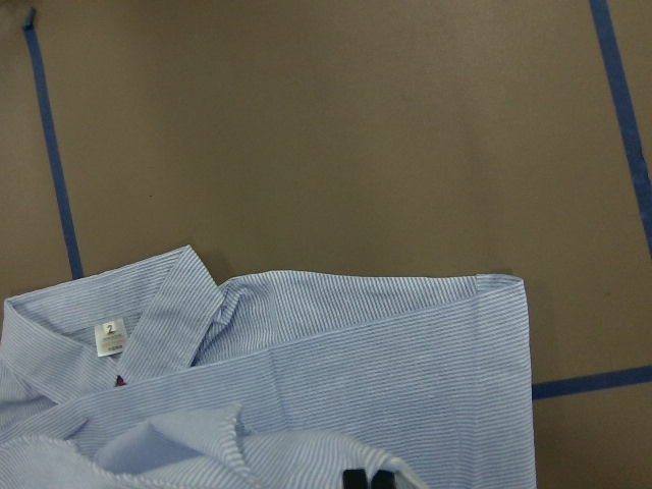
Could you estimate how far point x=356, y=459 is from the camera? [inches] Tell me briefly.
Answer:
About 6.7 inches.
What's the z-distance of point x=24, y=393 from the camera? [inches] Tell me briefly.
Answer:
It's roughly 14.5 inches from the lens.
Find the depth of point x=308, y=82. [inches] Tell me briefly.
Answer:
Somewhere near 12.9 inches.
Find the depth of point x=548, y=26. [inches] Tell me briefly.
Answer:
Somewhere near 11.8 inches.
